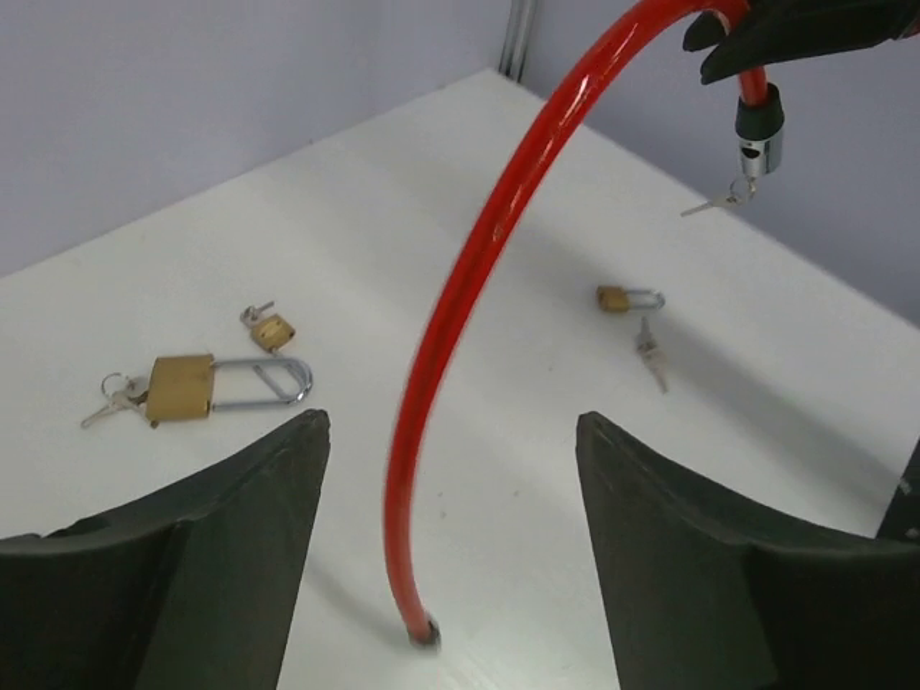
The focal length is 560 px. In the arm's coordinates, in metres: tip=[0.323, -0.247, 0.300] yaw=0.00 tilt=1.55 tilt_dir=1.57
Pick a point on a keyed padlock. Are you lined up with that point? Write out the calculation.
Keyed padlock: pixel (180, 396)
Spot straight below the gripper: (396, 646)
Gap right in the picture ≈ -0.184 m
Gap up in the picture ≈ 0.170 m
Picture right, in the arm's axes = (cos(yaw), sin(yaw)) = (cos(0.00), sin(0.00)) = (1.000, 0.000)
Picture up, in the arm's axes = (-sin(yaw), cos(yaw)) = (0.000, 1.000)
Move = gap right × picture right + gap up × picture up = -0.184 × (1.000, 0.000) + 0.170 × (0.000, 1.000) = (-0.184, 0.170) m
New position = tip + move = (0.323, -0.247) + (-0.184, 0.170) = (0.139, -0.077) m
Distance to move = √((-0.184)² + 0.170²) = 0.251 m
Lined up (within 0.02 m)? 0.251 ≥ 0.02, so no
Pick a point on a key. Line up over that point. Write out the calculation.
Key: pixel (647, 345)
Spot straight below the gripper: (396, 646)
Gap right in the picture ≈ 0.227 m
Gap up in the picture ≈ 0.273 m
Picture right, in the arm's axes = (cos(yaw), sin(yaw)) = (cos(0.00), sin(0.00)) = (1.000, 0.000)
Picture up, in the arm's axes = (-sin(yaw), cos(yaw)) = (0.000, 1.000)
Move = gap right × picture right + gap up × picture up = 0.227 × (1.000, 0.000) + 0.273 × (0.000, 1.000) = (0.227, 0.273) m
New position = tip + move = (0.323, -0.247) + (0.227, 0.273) = (0.550, 0.026) m
Distance to move = √(0.227² + 0.273²) = 0.355 m
Lined up before moving (within 0.02 m)? 0.355 ≥ 0.02, so no
